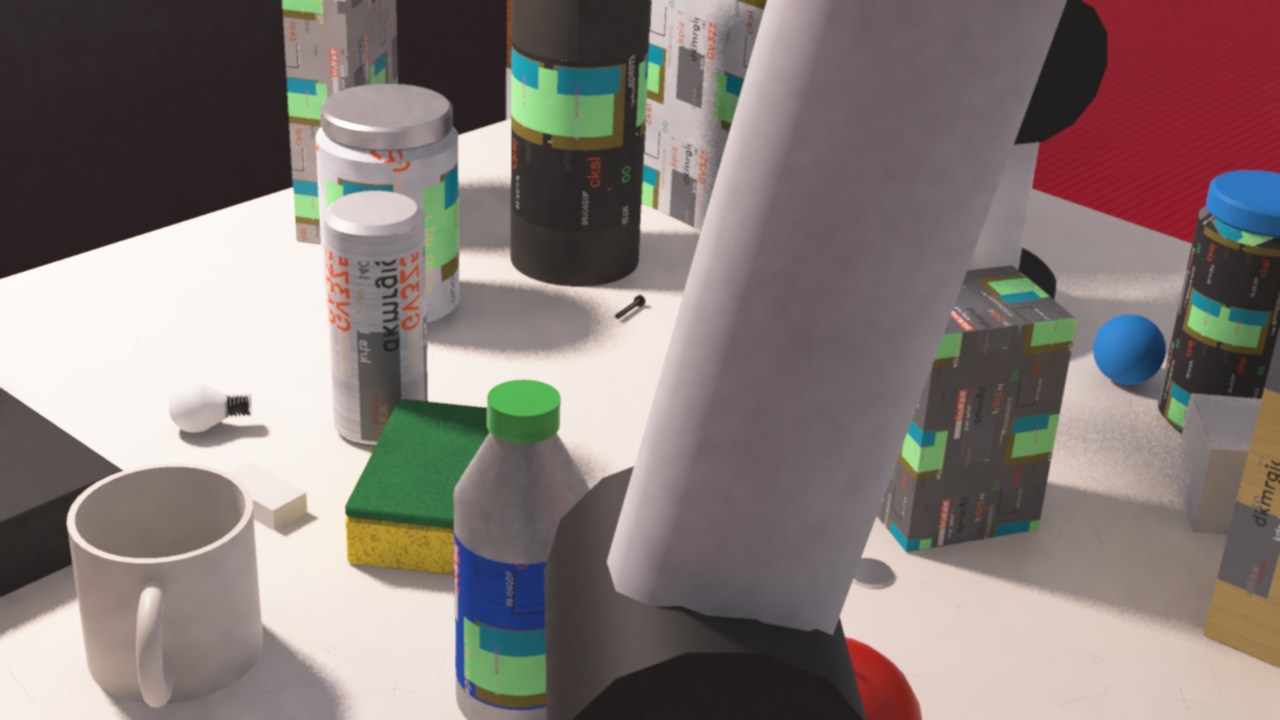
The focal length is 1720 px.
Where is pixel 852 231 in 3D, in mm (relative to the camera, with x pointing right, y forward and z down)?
(54, 436, -33)

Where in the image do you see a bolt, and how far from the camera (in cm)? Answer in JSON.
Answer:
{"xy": [635, 303], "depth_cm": 110.8}

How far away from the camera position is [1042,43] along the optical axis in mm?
428

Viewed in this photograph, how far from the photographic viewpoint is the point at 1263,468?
780mm

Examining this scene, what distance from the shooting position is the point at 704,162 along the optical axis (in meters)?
1.20

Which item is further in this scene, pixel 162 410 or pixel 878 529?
pixel 162 410

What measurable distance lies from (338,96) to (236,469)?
26.3 cm

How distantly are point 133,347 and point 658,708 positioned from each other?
64.3 centimetres

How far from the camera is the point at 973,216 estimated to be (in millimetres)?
447

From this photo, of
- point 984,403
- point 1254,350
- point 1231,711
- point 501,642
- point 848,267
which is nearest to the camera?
point 848,267

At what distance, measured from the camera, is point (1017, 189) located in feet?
3.45

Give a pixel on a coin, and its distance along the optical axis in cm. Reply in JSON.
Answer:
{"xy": [873, 573], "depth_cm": 86.2}

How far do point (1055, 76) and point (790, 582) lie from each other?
1.961 ft

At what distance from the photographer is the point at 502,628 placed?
720 millimetres

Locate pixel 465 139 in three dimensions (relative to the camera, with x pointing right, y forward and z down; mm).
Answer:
(-138, 1360, -174)

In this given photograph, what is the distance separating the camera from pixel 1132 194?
10.754 ft

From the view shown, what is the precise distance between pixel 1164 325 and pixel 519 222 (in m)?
0.43

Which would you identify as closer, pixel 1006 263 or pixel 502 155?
pixel 1006 263

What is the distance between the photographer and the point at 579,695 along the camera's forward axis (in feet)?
1.61
